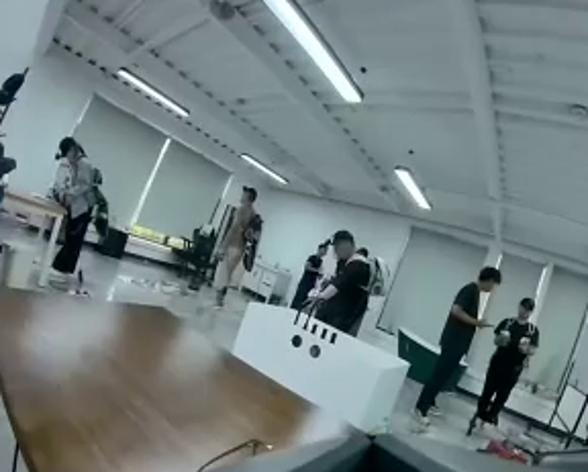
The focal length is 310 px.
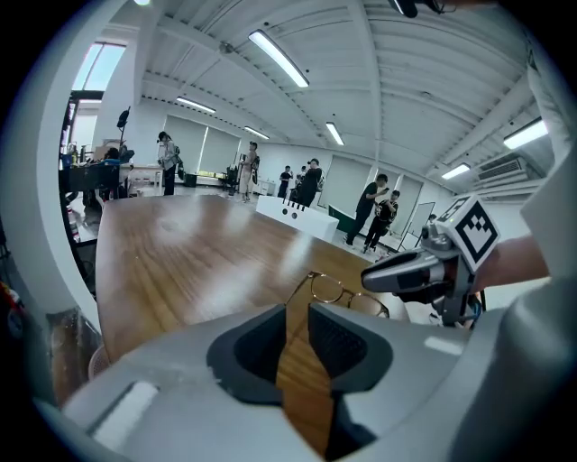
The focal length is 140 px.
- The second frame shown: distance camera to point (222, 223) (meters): 0.42
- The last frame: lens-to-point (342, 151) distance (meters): 3.81
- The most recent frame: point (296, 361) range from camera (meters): 0.12
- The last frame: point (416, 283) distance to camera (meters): 0.13
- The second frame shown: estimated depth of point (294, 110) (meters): 2.48
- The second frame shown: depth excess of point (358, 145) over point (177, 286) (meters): 3.18
